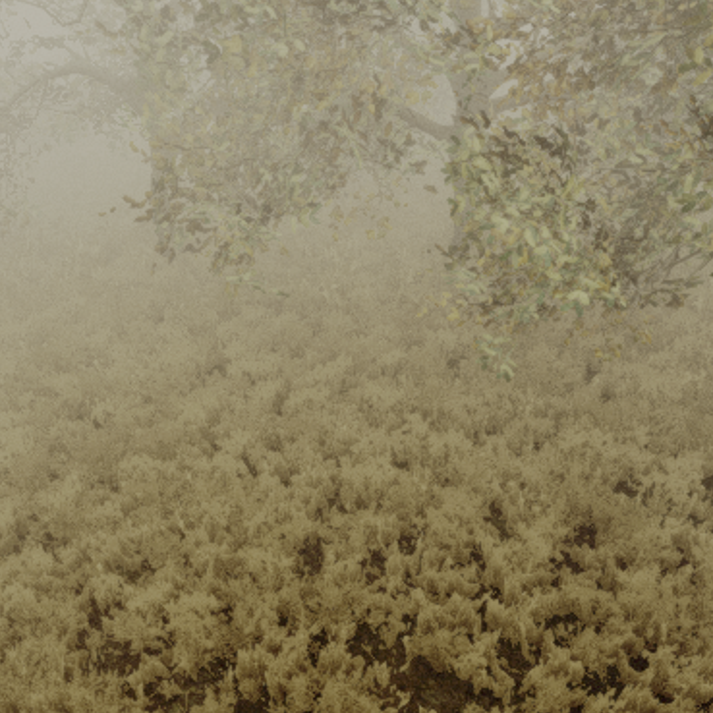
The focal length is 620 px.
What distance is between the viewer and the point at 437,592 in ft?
21.0

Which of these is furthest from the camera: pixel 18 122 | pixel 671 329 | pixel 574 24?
pixel 18 122

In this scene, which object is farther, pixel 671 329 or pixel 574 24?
pixel 671 329

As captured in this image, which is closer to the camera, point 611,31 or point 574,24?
point 574,24

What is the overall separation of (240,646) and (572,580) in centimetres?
335

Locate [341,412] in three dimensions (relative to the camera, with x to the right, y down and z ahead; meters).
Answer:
(-0.25, 0.82, 8.73)

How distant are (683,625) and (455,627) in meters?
1.96

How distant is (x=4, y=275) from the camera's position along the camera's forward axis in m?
13.5

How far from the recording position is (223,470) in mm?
7978

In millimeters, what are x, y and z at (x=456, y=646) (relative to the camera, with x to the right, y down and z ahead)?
(871, 2570, 5365)

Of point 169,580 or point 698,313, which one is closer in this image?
point 169,580

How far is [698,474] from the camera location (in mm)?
7802

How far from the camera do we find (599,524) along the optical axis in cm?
678

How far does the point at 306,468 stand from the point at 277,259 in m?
7.86

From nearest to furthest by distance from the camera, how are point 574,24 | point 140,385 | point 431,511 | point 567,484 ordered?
1. point 574,24
2. point 431,511
3. point 567,484
4. point 140,385

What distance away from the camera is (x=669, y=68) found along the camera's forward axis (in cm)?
737

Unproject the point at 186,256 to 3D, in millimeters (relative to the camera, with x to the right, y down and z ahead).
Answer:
(-4076, -2332, 14564)

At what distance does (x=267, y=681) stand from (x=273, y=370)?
5.26m

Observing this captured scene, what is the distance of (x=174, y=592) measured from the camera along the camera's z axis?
18.4 ft

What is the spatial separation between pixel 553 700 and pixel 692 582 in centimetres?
234

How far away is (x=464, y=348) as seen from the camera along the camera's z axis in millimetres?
10673

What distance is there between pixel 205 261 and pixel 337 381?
6115 mm

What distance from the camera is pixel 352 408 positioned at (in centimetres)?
891
